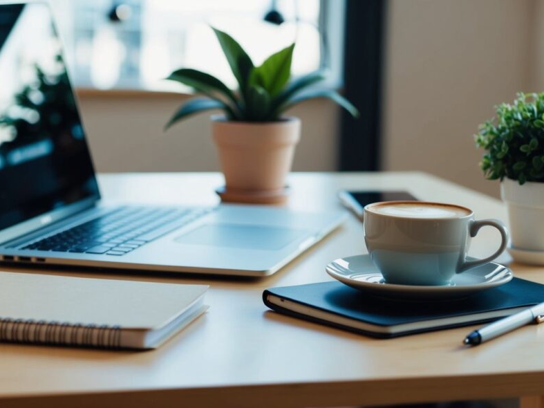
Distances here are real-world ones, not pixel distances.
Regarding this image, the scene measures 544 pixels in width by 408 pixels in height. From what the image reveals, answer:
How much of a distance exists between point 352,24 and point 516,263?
187cm

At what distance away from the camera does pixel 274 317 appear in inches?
27.7

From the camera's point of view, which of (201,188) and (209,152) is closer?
(201,188)

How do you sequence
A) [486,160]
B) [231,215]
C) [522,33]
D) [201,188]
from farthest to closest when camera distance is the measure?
1. [522,33]
2. [201,188]
3. [231,215]
4. [486,160]

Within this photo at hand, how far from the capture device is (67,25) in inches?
108

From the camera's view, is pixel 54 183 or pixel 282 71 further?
pixel 282 71

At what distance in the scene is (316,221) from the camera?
3.55 ft

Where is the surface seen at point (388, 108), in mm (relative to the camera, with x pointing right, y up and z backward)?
(397, 328, -2698)

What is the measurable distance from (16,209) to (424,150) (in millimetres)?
1933

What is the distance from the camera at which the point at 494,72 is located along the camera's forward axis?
267cm

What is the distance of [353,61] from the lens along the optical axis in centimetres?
268

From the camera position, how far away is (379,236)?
0.72 metres

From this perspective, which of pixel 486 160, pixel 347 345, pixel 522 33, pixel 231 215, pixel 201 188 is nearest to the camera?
pixel 347 345

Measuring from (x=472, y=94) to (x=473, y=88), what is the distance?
2 centimetres

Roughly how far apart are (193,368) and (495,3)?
2.33 meters

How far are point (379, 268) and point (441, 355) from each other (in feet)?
0.48

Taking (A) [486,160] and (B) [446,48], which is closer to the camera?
(A) [486,160]

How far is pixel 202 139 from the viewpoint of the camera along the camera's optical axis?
2747 mm

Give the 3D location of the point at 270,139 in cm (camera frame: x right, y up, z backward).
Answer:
(0, 11, -130)

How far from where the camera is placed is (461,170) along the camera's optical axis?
271 centimetres

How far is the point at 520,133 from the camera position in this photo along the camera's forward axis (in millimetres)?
886

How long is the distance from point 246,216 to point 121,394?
600 millimetres

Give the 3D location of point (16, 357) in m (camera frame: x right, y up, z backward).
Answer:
(-0.19, -0.12, -0.60)
